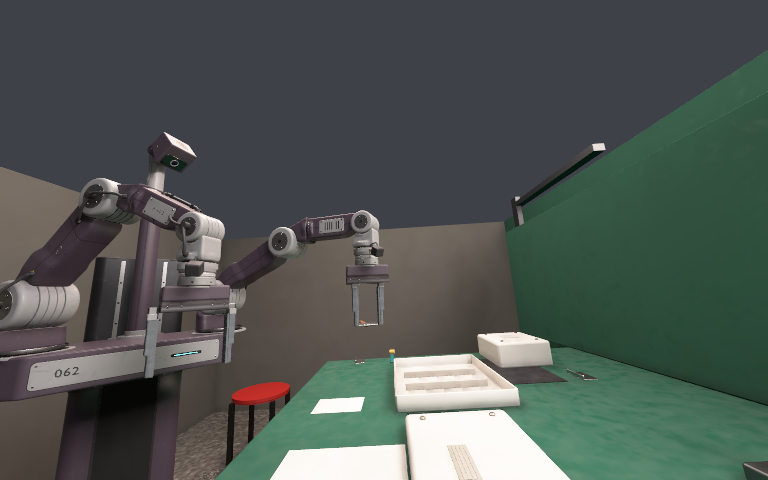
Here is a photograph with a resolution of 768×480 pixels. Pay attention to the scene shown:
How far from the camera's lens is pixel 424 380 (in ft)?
3.630

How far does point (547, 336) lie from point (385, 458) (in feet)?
5.260

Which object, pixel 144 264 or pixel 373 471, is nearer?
pixel 373 471

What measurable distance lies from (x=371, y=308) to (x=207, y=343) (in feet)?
7.741

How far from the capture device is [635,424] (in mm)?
685

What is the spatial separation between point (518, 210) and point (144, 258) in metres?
2.308

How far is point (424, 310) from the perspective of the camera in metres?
3.014

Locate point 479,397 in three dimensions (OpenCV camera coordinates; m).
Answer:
(0.291, 0.480, 0.833)

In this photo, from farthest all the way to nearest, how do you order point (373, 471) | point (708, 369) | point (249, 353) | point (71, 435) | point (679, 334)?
point (249, 353)
point (679, 334)
point (708, 369)
point (71, 435)
point (373, 471)

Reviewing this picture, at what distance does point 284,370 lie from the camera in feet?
9.619

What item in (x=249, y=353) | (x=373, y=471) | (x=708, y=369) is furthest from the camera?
(x=249, y=353)

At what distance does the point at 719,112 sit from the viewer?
109.7 cm

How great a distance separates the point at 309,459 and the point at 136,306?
2.175 ft

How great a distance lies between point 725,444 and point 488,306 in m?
2.474

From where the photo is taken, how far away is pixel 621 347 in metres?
1.210

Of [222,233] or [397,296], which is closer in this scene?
[222,233]

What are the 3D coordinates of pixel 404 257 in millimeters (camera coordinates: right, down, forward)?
(235, 201, 3135)

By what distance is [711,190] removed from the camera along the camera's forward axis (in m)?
0.839

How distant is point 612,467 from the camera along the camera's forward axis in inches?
20.95

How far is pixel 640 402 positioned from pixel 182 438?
315.3 cm

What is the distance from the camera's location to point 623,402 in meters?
0.813

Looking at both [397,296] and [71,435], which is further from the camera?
[397,296]

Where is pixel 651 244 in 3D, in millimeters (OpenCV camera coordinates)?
(1019, 17, 1041)
